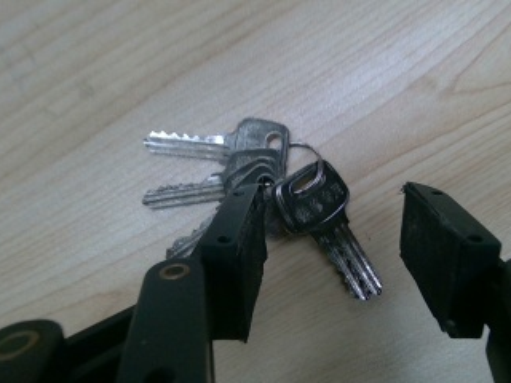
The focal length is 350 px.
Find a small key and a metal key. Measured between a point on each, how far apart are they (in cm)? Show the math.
Small key: at (259, 133), depth ≈ 12.6 cm
Metal key: at (312, 208), depth ≈ 12.0 cm
Offset across the image ≈ 3.3 cm
Depth offset = 12.6 - 12.0 = 0.6 cm
Distance = √(offset across the image² + depth offset²) = √(3.3² + 0.6²) = 3.4 cm
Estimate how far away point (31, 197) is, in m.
0.127
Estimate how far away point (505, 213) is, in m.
0.125
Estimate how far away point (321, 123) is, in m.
0.127
